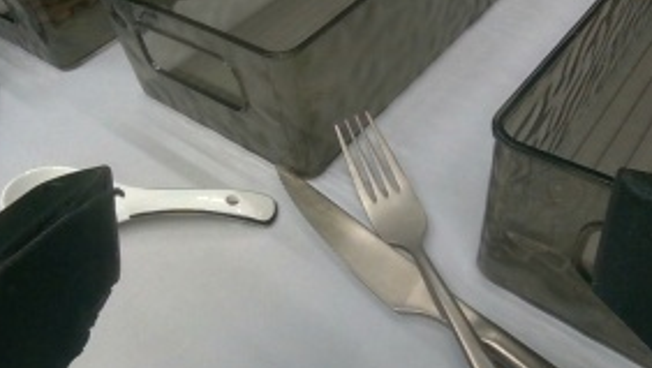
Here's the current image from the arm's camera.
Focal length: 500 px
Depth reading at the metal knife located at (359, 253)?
217 millimetres.
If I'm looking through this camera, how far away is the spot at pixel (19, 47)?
380 millimetres.
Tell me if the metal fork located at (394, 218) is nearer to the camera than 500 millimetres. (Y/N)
Y.
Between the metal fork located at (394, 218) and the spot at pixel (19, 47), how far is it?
337 millimetres.
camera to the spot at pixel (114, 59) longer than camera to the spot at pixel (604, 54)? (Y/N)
Y.
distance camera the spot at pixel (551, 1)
333 millimetres.
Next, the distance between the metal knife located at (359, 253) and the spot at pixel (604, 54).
146 millimetres.
